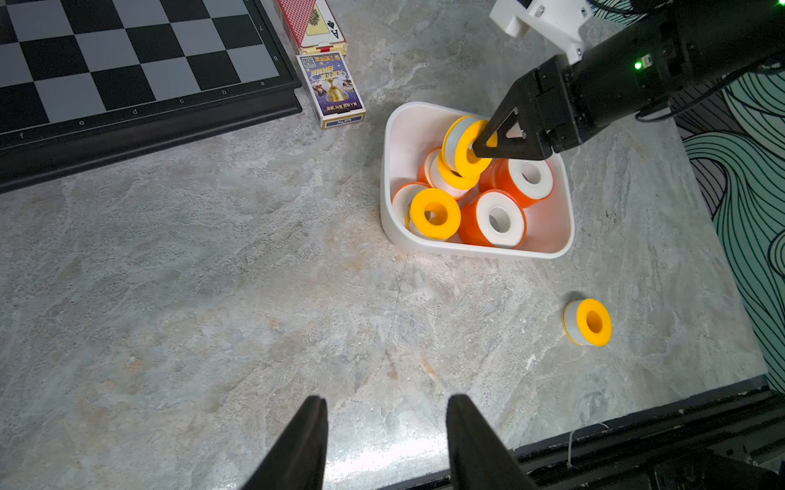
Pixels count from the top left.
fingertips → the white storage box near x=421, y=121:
32.1 cm.
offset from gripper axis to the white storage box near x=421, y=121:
Right by 4.2 cm, up by 6.7 cm.
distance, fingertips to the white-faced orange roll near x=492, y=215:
29.5 cm.
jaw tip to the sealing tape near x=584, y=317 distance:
37.8 cm.
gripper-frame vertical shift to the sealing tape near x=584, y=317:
Down by 15.2 cm.
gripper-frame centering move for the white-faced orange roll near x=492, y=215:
Right by 13.1 cm, down by 3.2 cm.
